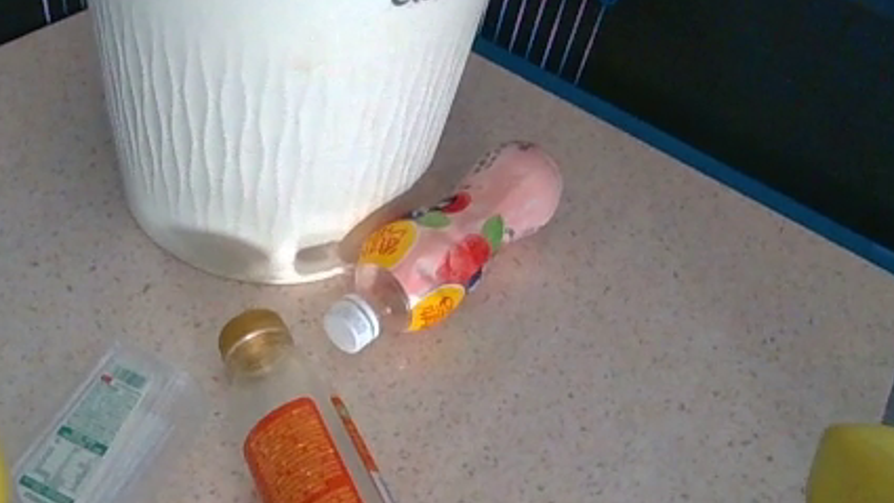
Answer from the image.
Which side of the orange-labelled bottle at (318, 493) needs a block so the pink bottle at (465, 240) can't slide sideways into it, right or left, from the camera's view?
right
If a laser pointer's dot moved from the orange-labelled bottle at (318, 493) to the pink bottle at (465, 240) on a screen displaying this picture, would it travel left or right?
right
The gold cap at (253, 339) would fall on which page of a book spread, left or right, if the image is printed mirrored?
right
